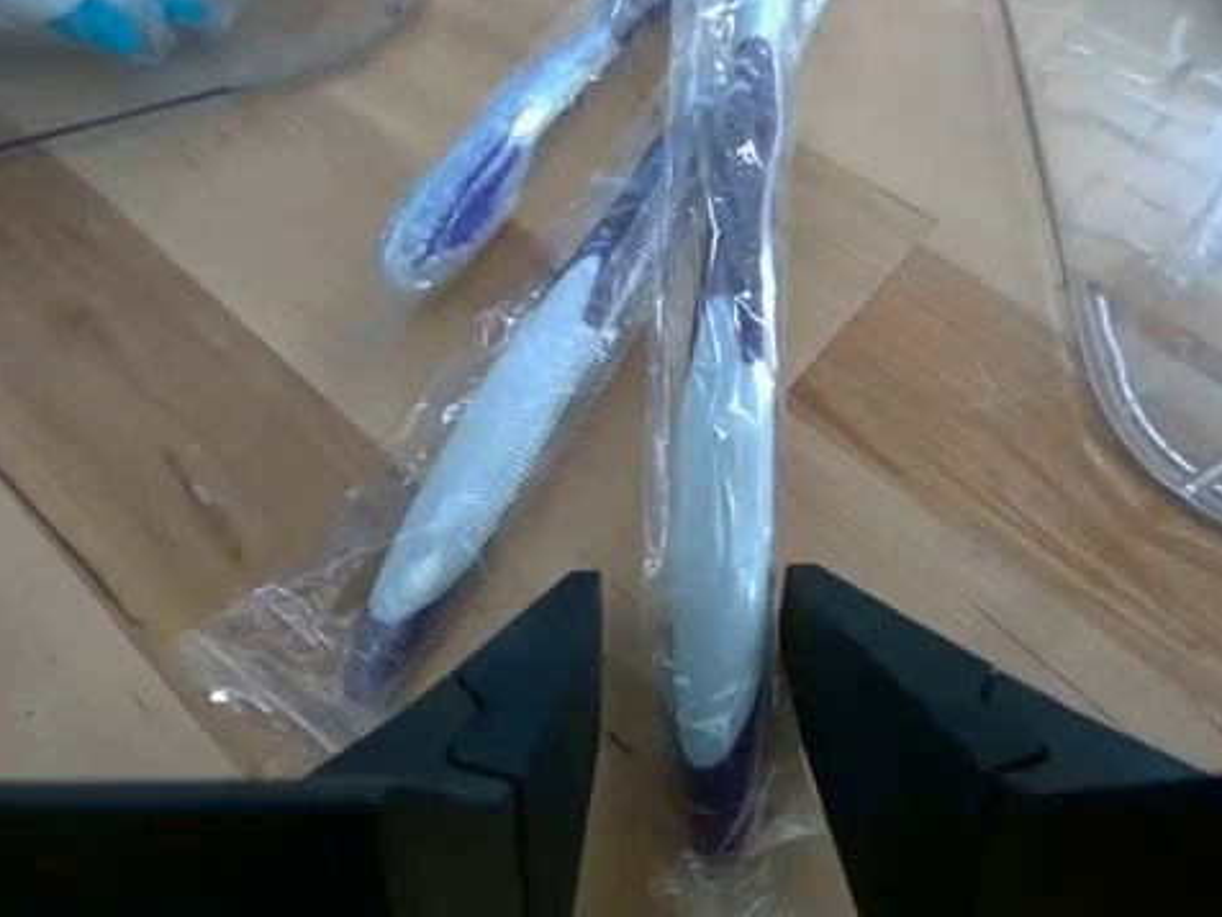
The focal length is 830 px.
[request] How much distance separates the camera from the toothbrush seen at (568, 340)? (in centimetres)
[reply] Approximately 11cm
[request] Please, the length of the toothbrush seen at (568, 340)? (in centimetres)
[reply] Approximately 8cm
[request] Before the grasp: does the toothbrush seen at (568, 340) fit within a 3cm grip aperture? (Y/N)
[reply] Y
